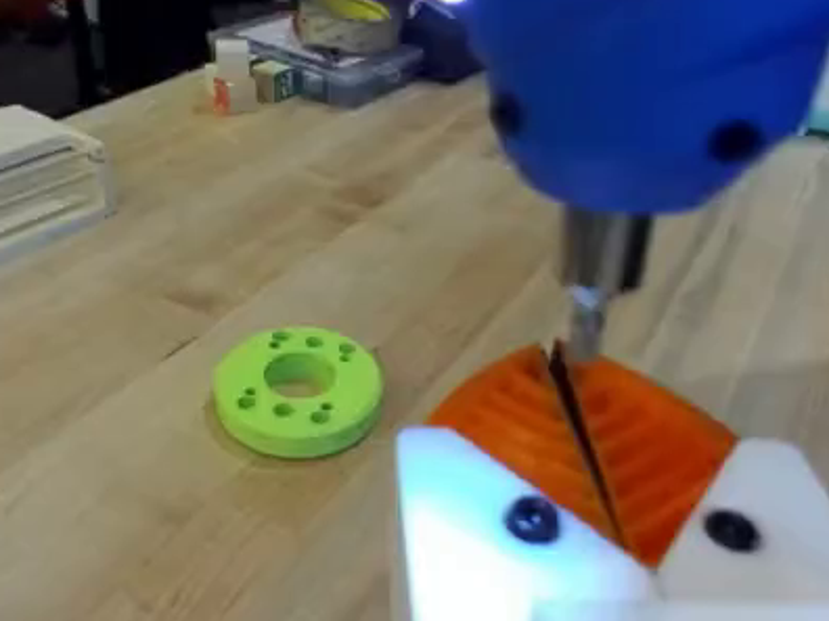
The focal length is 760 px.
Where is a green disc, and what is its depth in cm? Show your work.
Position in the image: (296, 377)
Endpoints: (214, 392), (382, 392)
Apparent span = 382 − 214 = 168 px
Actual span ≈ 8.6 cm
Distance = focal length × actual span / apparent span = 760 × 8.6 / 168 = 38.9 cm
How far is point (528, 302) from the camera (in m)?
0.500
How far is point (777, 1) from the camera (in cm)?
6.8
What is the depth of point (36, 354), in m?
0.433
